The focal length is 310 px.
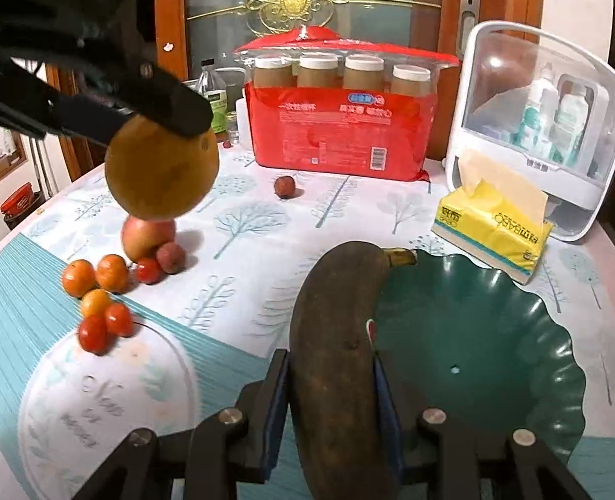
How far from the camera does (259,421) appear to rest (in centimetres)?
7.5

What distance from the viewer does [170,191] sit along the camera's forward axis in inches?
4.28

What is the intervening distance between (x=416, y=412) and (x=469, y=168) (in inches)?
13.26

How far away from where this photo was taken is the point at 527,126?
321mm

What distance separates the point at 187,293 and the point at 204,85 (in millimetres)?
519

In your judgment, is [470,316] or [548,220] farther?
[548,220]

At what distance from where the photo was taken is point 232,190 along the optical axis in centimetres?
45.1

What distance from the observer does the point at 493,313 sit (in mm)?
240

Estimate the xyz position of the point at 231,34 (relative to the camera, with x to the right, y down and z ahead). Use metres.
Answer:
(-0.191, -0.523, 0.590)

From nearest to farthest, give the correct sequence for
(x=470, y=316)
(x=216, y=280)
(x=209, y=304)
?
(x=470, y=316) → (x=209, y=304) → (x=216, y=280)

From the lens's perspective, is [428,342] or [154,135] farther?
[428,342]

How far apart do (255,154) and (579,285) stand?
0.540 meters

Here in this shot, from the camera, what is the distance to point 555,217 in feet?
1.164

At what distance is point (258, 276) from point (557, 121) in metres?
0.464

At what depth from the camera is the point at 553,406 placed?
15.6 centimetres

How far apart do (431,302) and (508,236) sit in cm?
12.2

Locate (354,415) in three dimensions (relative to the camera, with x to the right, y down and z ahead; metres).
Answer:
(0.015, 0.055, 0.091)

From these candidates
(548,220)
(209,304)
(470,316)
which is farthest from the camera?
(548,220)

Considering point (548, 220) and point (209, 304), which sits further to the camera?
point (548, 220)

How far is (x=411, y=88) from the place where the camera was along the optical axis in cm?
36.9

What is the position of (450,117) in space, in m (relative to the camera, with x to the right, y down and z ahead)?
(0.265, -0.260, 0.500)

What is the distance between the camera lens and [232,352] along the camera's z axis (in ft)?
0.762

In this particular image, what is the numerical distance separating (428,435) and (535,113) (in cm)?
48.5
